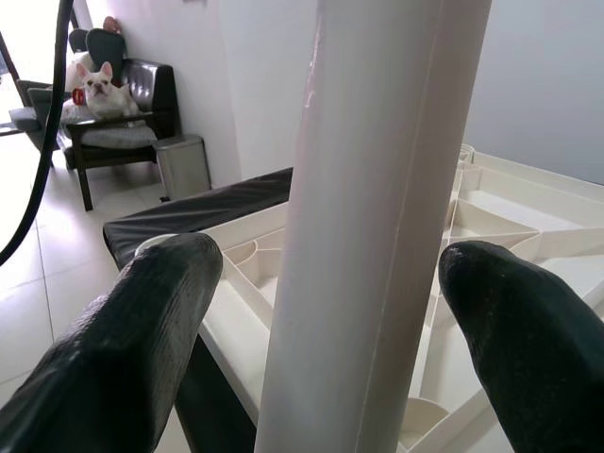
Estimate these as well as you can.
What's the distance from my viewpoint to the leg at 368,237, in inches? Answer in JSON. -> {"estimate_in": 3.2}
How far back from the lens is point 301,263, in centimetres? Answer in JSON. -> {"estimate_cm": 8.8}
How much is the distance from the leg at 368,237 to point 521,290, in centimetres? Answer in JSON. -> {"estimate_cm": 3.0}
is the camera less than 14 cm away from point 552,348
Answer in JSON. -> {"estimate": true}
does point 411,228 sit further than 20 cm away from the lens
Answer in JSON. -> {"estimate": false}
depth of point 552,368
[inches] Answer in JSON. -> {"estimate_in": 2.4}
